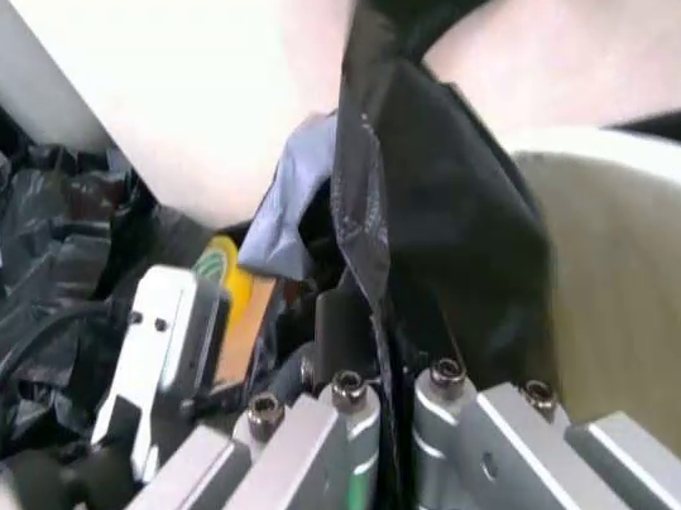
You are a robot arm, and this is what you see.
In terms of distance from the camera, does point [159, 293] exceed point [80, 268]?
Options: Yes | No
No
In terms of distance to the camera, which is greater: point [73, 390] or point [452, 37]?
Options: point [452, 37] | point [73, 390]
point [73, 390]
is point [99, 378] closer than 80 cm to the camera
Options: Yes | No
Yes
Checking: how far is point [598, 17] from my camera right now?
Options: 17.4 cm | 11.3 cm | 26.9 cm | 41.6 cm
41.6 cm
I need the actual distance from point [452, 37] to point [598, 17], not the on-screen one.
Options: 21.4 cm | 8.8 cm | 13.7 cm
13.7 cm
Checking: how far is point [25, 475] from my camera right now?
Options: 12.4 cm | 6.0 cm
12.4 cm
how far away is point [73, 390] from point [99, 378]
Options: 5.0 cm | 7.4 cm | 10.9 cm | 3.4 cm
3.4 cm
